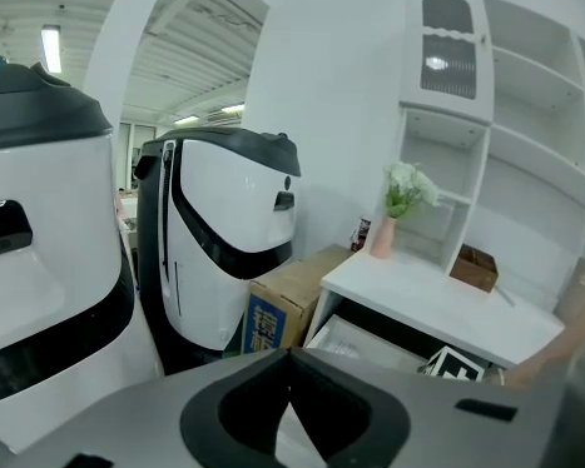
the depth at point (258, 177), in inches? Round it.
~22 in
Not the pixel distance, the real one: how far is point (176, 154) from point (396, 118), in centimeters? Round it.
~72 cm
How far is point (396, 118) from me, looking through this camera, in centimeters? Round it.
~53 cm
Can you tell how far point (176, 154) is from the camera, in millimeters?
~547 mm
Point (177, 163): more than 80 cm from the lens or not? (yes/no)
no
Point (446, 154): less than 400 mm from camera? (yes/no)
no
